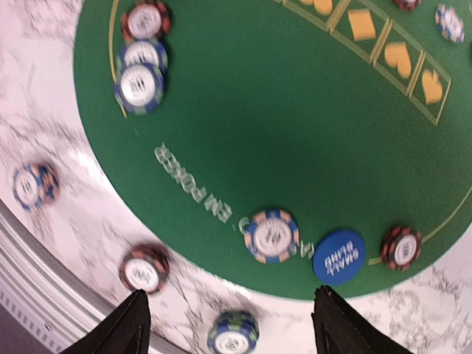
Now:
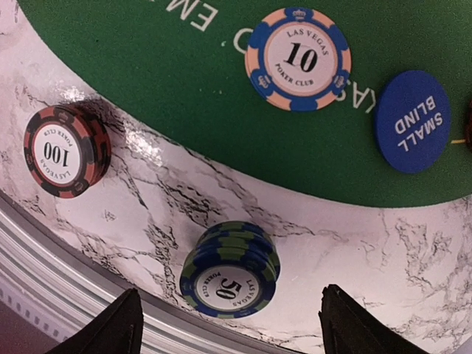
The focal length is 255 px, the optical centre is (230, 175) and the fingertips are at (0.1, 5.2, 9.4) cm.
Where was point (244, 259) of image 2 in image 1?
[241, 330]
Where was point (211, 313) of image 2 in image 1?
out of view
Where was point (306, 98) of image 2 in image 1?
[274, 257]
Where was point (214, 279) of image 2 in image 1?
[225, 339]
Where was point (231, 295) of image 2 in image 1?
[234, 348]
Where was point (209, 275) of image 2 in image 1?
[223, 337]
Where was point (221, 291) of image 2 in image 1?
[229, 346]
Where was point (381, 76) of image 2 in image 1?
[319, 237]
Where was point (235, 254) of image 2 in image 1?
[236, 327]
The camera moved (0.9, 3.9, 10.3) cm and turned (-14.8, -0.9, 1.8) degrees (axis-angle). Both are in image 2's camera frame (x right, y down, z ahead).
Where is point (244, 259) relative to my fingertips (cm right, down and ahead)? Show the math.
Same point in image 1: (241, 330)
Lens distortion: too large to triangulate
Depth by eye ~ 9.1 cm
Right of the camera = (x - centre x) * depth / focal length = (244 - 230) * 9.1 / 255 = 0.5 cm
Down from the camera = (y - centre y) * depth / focal length = (259 - 175) * 9.1 / 255 = 3.0 cm
Offset = (right, down, depth) - fingertips = (0.5, 3.0, 9.1) - (0.1, 5.2, 9.4) = (0.4, -2.2, -0.3) cm
If I closed now, would that point be between the fingertips? no
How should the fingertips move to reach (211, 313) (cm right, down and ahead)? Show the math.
Same point in image 1: out of view, so can't triangulate
Depth by eye ~ 10.2 cm
Right of the camera ~ -0.8 cm
Down from the camera ~ 6.1 cm
Offset = (right, down, depth) - fingertips = (-0.8, 6.1, 10.2) - (0.1, 5.2, 9.4) = (-0.9, 0.9, 0.8) cm
If I closed now, would that point be between the fingertips? maybe
